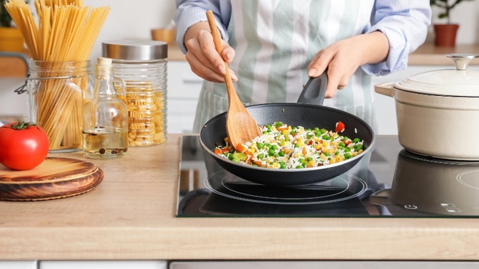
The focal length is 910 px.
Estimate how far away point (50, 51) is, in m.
1.548
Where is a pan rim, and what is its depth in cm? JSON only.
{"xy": [292, 170], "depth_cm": 132.6}
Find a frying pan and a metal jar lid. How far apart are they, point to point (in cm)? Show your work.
Frying pan: pixel (292, 117), depth ~ 163.3 cm
Metal jar lid: pixel (135, 50), depth ~ 164.4 cm
Offset across the image ~ 30.6 cm
Depth offset = 164.4 - 163.3 = 1.1 cm
Total distance = sqrt(offset across the image**2 + depth offset**2) = sqrt(30.6**2 + 1.1**2) = 30.6 cm
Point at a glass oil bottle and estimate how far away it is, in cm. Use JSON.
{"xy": [105, 116], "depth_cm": 157.7}
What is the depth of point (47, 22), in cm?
150.3
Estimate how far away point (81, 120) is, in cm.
159.4
